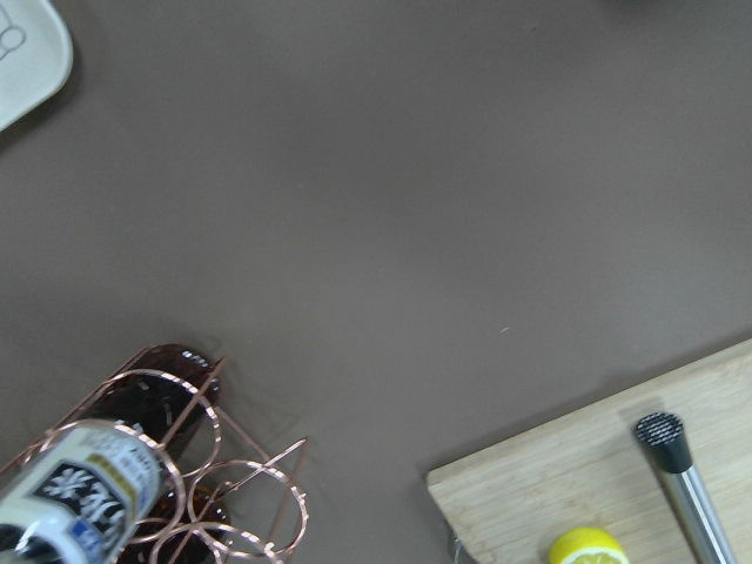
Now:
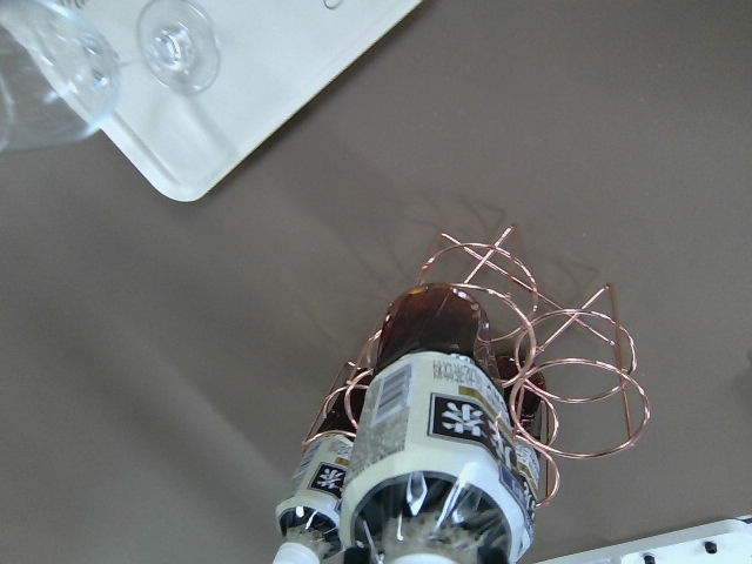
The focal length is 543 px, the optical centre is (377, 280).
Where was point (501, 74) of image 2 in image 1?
[149, 185]
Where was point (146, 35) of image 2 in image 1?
out of view
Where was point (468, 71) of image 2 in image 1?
[116, 177]
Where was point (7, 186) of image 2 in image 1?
out of view
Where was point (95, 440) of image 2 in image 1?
out of view
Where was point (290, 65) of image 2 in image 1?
out of view
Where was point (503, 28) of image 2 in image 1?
[147, 141]
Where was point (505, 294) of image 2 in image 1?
hidden
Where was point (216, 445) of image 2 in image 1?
out of view
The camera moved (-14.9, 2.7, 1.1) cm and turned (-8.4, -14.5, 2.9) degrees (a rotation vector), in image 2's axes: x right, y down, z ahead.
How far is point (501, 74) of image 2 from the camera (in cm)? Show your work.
In image 1: (149, 185)
Lens distortion: small
Without the rotation = (149, 185) rotated by (8.4, 14.5, -2.9) degrees = (287, 118)
Parallax in x = 287 - 501 = -214 px
Pixels from centre = 287 - 377 = -90 px
Depth = (focal length * move right - pixels from centre * move ahead) / parallax = (543 * (-14.9) - (-90) * 1.1) / (-214) = (-8090.7 - (-99)) / (-214) = -7991.7 / (-214) = 37.3 cm
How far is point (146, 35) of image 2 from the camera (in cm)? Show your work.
In image 1: out of view, so can't triangulate
Estimated depth ~ 41.5 cm
